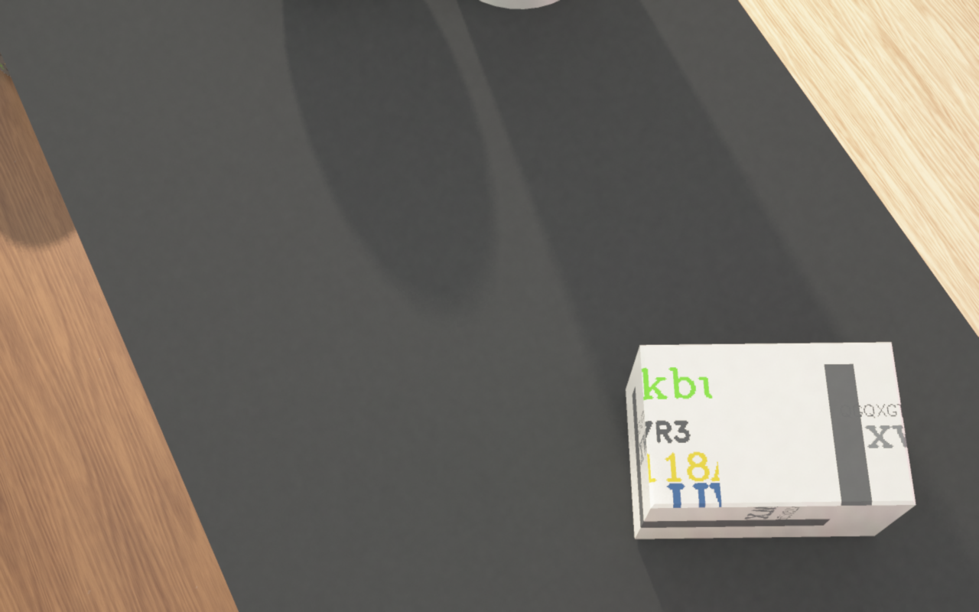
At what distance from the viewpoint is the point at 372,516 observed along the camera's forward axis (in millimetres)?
316

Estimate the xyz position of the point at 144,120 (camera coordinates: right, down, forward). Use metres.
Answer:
(-0.101, -0.054, 0.361)

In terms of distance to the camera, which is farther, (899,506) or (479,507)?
(479,507)

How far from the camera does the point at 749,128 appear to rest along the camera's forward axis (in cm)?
36.1

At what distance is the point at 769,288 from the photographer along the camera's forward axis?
1.119ft

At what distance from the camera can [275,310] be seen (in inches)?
13.30

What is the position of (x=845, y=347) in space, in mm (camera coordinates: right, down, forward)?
(86, 10, 298)

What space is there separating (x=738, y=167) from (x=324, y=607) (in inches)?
6.61

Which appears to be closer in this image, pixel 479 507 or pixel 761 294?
pixel 479 507

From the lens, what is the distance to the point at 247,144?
0.36 m

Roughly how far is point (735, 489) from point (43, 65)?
236mm

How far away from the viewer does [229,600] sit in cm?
79.7

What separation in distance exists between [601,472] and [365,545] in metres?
0.06

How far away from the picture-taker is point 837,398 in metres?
0.29

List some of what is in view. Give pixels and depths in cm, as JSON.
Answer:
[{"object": "box", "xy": [766, 441], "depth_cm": 28.8}]

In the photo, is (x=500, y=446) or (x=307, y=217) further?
(x=307, y=217)

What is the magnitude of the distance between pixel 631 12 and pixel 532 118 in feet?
0.16

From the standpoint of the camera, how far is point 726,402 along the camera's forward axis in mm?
292
